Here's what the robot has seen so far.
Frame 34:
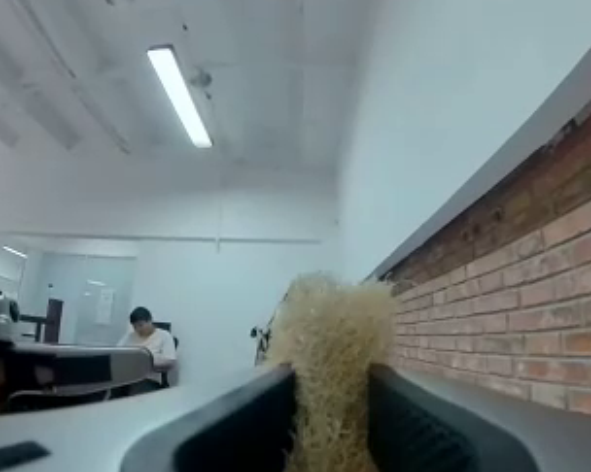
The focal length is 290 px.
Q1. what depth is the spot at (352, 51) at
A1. Roughly 2.01 metres.

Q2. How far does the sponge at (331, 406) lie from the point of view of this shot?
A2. I'd estimate 0.10 metres.

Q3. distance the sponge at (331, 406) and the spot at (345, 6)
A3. It's about 2.28 metres.

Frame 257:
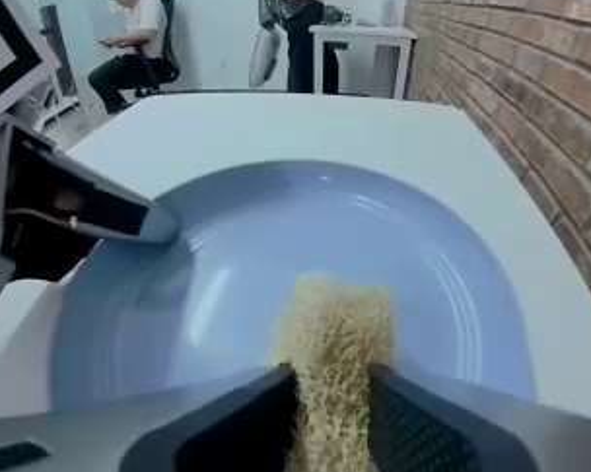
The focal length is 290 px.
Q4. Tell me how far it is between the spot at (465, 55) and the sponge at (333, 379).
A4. I get 0.94 metres.

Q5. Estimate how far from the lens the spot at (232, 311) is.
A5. The camera is 0.17 metres from the spot at (232, 311).

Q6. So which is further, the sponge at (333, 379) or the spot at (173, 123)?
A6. The spot at (173, 123) is farther.

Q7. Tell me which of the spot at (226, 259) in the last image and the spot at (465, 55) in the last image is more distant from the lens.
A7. The spot at (465, 55) in the last image is deeper.

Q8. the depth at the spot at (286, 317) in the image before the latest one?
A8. Somewhere near 0.11 metres.

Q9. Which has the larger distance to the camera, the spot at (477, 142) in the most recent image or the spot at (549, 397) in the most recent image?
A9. Looks like the spot at (477, 142) in the most recent image.

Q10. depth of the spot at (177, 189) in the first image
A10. About 3.72 metres.

